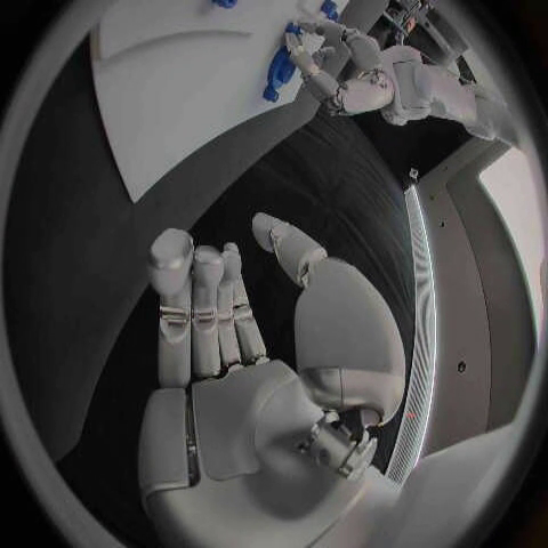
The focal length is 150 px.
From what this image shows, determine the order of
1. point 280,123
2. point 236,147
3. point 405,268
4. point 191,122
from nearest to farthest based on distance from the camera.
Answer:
point 191,122 → point 236,147 → point 280,123 → point 405,268

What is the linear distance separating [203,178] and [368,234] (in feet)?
4.058

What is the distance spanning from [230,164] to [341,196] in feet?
3.431

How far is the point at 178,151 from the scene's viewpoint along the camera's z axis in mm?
143

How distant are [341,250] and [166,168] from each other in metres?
0.995

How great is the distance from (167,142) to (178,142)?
1.8cm

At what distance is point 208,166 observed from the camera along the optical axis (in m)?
0.224

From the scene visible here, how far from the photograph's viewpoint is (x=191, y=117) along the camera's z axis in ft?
0.400

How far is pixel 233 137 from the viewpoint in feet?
0.749

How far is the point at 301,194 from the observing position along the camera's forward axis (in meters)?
0.935

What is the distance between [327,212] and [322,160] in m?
0.420

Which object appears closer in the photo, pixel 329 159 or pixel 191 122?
pixel 191 122

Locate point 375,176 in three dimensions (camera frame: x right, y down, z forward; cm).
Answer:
(113.0, -83.6, 130.6)

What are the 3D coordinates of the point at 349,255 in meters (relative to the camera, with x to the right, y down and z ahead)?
(0.540, -0.099, 0.956)

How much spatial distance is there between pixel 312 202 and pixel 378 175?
3.707 feet

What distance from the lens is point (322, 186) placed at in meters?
1.014

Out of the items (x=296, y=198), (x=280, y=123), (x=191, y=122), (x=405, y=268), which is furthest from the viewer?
(x=405, y=268)

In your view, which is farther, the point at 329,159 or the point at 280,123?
the point at 329,159

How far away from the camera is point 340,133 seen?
1266 millimetres

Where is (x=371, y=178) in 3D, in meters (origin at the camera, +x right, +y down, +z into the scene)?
(1.047, -0.782, 1.271)

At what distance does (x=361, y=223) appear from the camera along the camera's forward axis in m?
1.072

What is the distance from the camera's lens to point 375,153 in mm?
1390

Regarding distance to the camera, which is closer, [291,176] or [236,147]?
[236,147]
